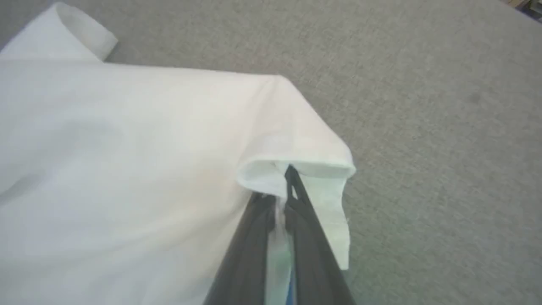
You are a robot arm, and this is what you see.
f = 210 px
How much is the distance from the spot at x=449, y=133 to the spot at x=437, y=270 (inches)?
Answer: 2.8
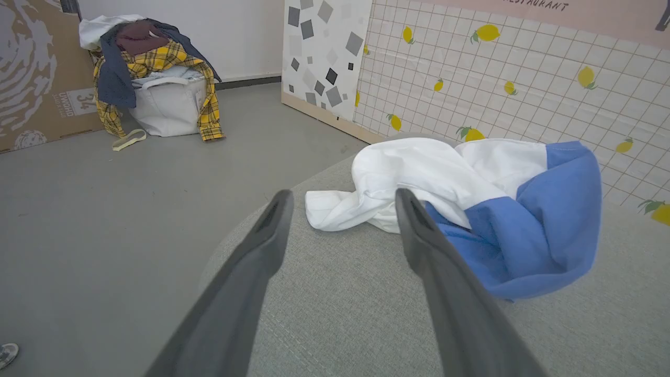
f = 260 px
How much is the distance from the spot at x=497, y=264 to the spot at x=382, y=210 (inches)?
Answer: 4.3
